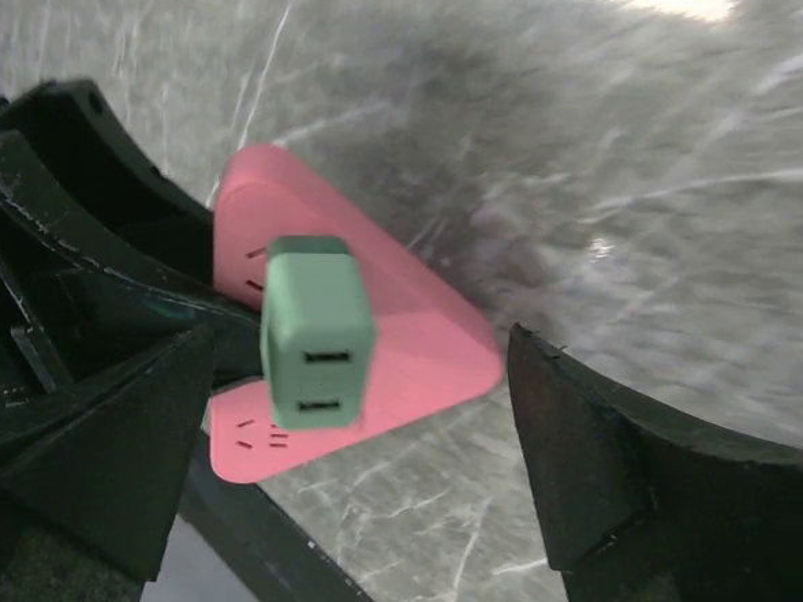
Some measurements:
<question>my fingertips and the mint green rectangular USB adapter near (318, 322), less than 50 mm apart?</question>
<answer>Yes</answer>
